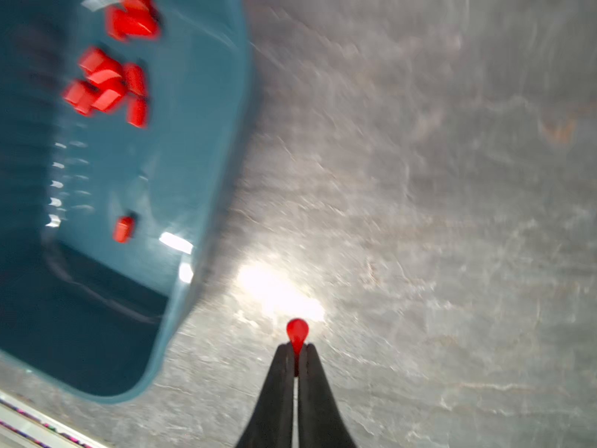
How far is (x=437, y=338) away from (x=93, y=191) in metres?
0.288

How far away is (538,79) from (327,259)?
0.165 metres

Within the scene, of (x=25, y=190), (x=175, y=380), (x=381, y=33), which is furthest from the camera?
(x=175, y=380)

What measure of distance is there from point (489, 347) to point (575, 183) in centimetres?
11.7

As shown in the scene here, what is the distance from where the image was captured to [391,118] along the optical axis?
0.164 meters

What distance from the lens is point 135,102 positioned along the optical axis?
0.563 ft

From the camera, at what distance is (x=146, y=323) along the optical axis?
0.211 metres

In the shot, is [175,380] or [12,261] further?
[175,380]

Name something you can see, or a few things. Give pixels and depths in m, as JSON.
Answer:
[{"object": "held sleeve", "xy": [297, 330], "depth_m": 0.094}]

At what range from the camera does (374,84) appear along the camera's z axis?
16.1cm

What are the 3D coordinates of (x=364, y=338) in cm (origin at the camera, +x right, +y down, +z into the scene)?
(5.2, 8.3, 20.0)

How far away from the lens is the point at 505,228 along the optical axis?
6.76 inches

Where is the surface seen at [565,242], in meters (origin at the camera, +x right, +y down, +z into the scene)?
(0.176, 0.011, 0.170)

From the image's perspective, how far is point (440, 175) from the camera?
16.9 centimetres

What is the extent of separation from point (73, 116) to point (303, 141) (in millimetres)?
175

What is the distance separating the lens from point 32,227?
0.194 meters

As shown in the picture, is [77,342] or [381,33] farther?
[77,342]

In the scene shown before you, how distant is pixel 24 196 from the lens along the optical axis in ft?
0.594
